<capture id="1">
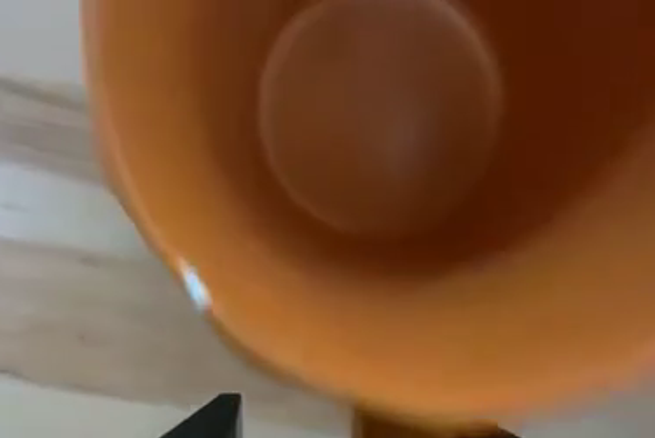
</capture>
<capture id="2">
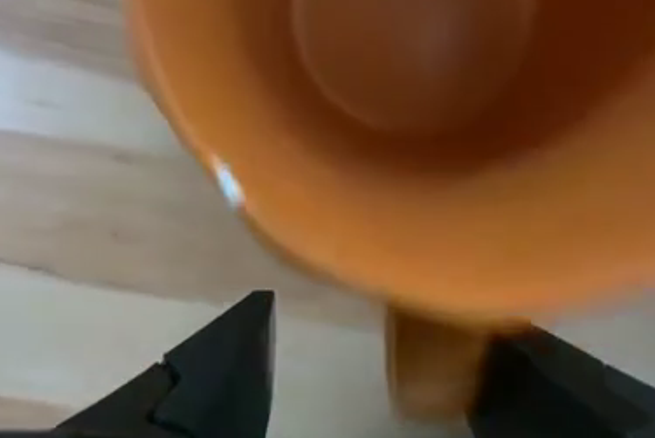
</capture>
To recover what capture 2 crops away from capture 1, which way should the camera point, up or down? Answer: up
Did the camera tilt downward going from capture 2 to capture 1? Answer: no
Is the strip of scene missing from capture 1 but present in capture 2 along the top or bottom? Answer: bottom
